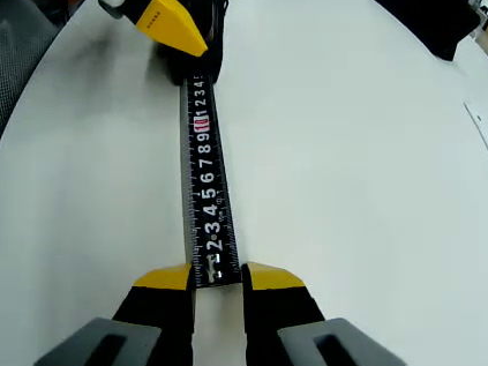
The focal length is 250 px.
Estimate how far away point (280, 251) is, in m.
0.130
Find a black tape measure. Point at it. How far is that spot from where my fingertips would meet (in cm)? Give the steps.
Where the fingertips would meet: at (217, 261), depth ≈ 12.5 cm
Black tape measure: at (208, 217), depth ≈ 12.7 cm
Forward = object depth - fingertip depth = 12.7 - 12.5 = 0.2 cm
Right of the fingertips ≈ -0.5 cm
Down from the fingertips ≈ -2.6 cm
Distance = √(forward² + right² + down²) = √(0.2² + (-0.5)² + (-2.6)²) = 2.7 cm
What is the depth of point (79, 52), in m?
0.236
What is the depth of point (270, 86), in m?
0.199
